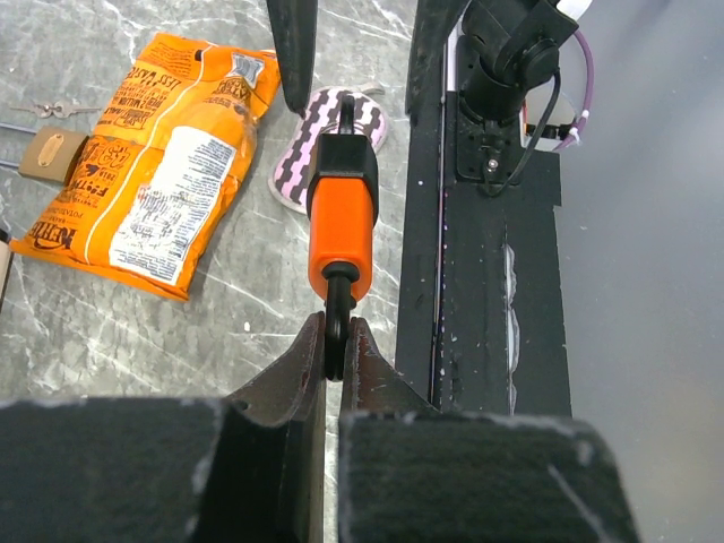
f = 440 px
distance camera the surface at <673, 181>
Depth: 48.2 cm.

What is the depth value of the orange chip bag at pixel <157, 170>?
That's 40.3 cm.

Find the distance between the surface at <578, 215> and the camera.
The surface at <578, 215> sits about 45.6 cm away.

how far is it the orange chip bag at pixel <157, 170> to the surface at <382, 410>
It comes to 39.7 cm.

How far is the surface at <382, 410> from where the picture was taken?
7.5 cm, roughly.

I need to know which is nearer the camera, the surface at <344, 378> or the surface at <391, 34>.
Going with the surface at <344, 378>.

